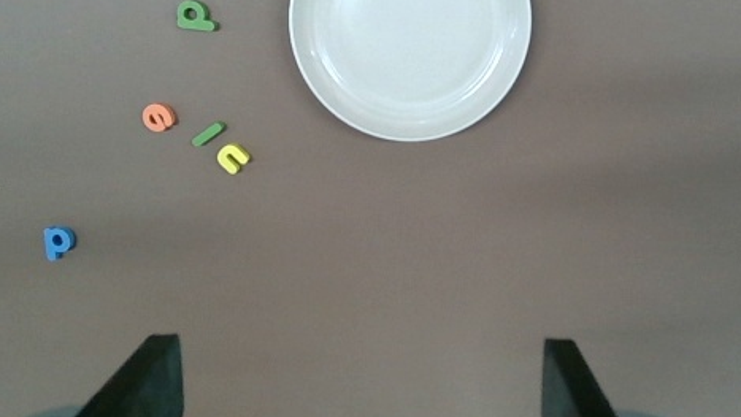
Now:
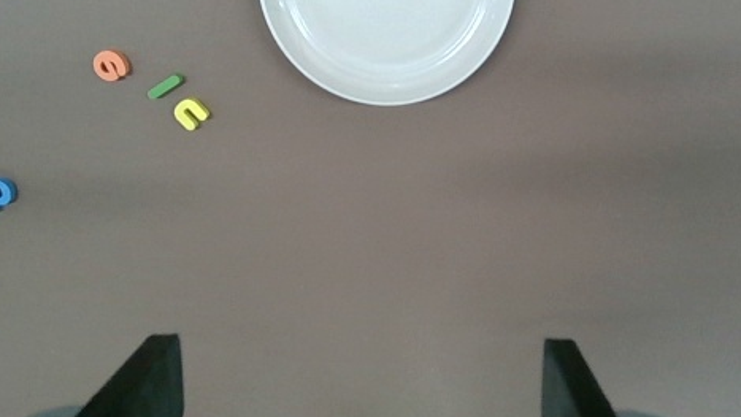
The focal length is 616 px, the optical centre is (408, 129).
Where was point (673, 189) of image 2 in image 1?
[700, 208]
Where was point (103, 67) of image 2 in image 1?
[152, 119]
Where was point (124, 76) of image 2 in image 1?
[171, 127]
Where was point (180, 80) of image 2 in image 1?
[221, 127]
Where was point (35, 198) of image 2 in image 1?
[93, 244]
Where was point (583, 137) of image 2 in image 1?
[606, 161]
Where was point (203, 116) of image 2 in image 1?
[244, 160]
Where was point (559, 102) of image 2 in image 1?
[581, 129]
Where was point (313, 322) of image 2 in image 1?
[356, 353]
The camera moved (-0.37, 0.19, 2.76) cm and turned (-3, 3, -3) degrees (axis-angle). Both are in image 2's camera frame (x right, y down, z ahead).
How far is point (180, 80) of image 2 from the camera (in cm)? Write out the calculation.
Same point in image 1: (221, 127)
Lens distortion: small
With the camera's turn undone = (221, 127) rotated by (3, -3, 3) degrees = (186, 84)
Parallax in x = 186 - 180 = 6 px, too small to triangulate
Estimated depth: about 51.4 cm
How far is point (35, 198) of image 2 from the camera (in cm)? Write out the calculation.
Same point in image 1: (93, 244)
Lens distortion: small
With the camera's turn undone = (93, 244) rotated by (3, -3, 3) degrees = (49, 196)
Parallax in x = 49 - 35 = 14 px
Pixels from centre = 49 - 408 = -359 px
Depth = (focal length * move right - pixels from centre * move ahead) / parallax = (616 * (-0.37) - (-359) * 2.76) / 14 = (-227.92 - (-990.84)) / 14 = 762.92 / 14 = 54.5 cm
